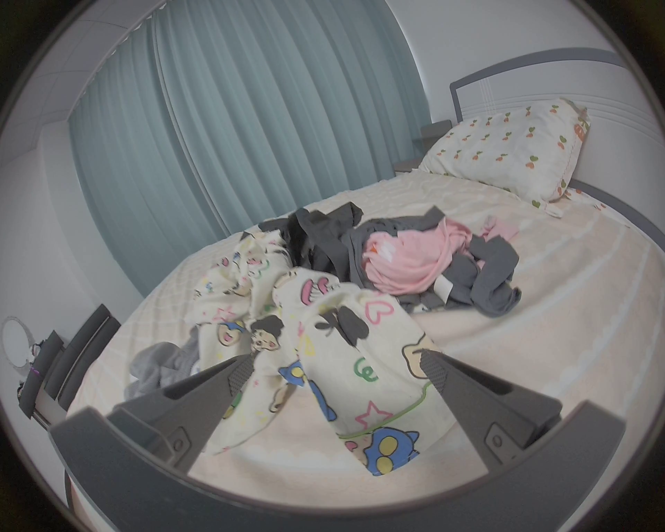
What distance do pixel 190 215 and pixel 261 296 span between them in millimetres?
1467

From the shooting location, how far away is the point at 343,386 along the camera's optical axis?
113 mm

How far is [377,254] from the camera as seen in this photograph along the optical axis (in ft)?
0.65

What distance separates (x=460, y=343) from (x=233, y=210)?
1.44m

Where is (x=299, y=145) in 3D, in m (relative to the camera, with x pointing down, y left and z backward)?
(-0.777, 0.211, -1.012)

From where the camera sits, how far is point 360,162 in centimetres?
109.5

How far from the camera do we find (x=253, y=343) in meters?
0.18

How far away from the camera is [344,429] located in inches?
3.77

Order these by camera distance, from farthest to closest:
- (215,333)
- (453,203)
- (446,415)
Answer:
(453,203) → (215,333) → (446,415)

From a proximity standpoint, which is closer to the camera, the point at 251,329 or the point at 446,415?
the point at 446,415

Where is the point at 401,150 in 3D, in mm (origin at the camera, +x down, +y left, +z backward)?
(-843, -502, -1112)

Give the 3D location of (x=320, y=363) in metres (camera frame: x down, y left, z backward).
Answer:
(0.073, 0.009, -0.124)

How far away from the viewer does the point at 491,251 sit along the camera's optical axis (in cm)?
17.0

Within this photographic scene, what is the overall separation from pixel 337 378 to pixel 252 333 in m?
0.12

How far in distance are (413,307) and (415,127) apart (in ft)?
4.67

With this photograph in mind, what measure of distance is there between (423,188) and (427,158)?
30.0 cm

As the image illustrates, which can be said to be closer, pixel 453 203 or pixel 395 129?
pixel 453 203

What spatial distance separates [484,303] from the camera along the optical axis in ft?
0.48

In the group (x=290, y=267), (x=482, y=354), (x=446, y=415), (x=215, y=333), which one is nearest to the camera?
(x=446, y=415)

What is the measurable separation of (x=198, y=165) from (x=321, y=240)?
137.6cm

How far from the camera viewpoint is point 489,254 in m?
0.17

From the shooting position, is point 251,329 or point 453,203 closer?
point 251,329

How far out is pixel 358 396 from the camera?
10.8 cm
